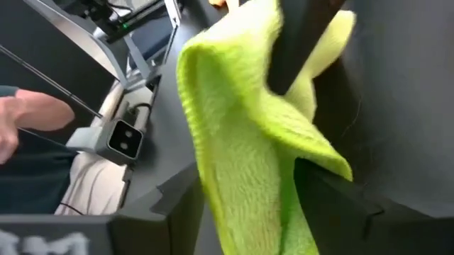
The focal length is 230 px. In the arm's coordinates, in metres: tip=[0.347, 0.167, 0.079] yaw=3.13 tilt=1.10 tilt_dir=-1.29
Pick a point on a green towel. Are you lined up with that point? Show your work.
Green towel: pixel (248, 130)
Spot straight below the gripper: (249, 167)
Error right in the image ≈ 0.009 m
Error up in the image ≈ 0.004 m
Image right, in the arm's axes = (cos(yaw), sin(yaw)) = (cos(3.13), sin(3.13)) = (-1.000, 0.012)
Image up, in the arm's axes = (-sin(yaw), cos(yaw)) = (-0.012, -1.000)
Move = error right × image right + error up × image up = 0.009 × (-1.000, 0.012) + 0.004 × (-0.012, -1.000) = (-0.009, -0.004) m
New position = tip + move = (0.347, 0.167) + (-0.009, -0.004) = (0.338, 0.163) m
Length of the move = √((-0.009)² + (-0.004)²) = 0.010 m
Lined up (within 0.02 m)? 0.010 < 0.02, so yes
